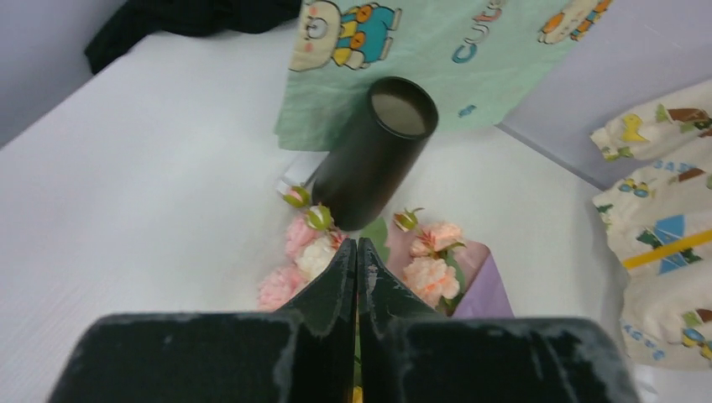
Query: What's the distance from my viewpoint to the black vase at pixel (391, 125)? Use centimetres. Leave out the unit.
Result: 31.9
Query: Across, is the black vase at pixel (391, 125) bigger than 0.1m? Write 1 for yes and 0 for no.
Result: 0
